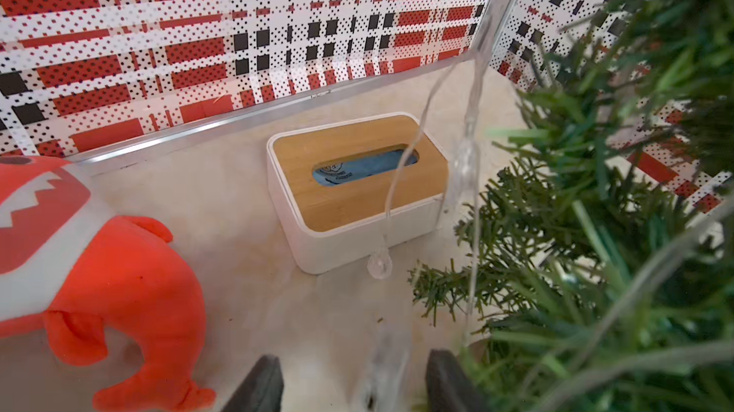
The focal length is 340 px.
how far do the fingers have to go forward to get to the tissue box seen at [356, 175]

About 22.9 centimeters, forward only.

how far ahead of the gripper tips is the orange plush seen at [25, 247] along its axis

Something like 9.9 centimeters.

